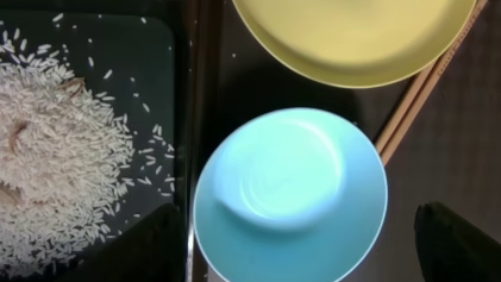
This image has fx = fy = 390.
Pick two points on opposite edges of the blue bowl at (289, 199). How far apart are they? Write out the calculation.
Real size ≈ 11.8 cm
Edges: (194, 204), (387, 204)
Size in pixels = 387 - 194 = 193 px
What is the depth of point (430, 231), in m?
0.089
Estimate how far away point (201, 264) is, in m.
0.267
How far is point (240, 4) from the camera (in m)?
0.243
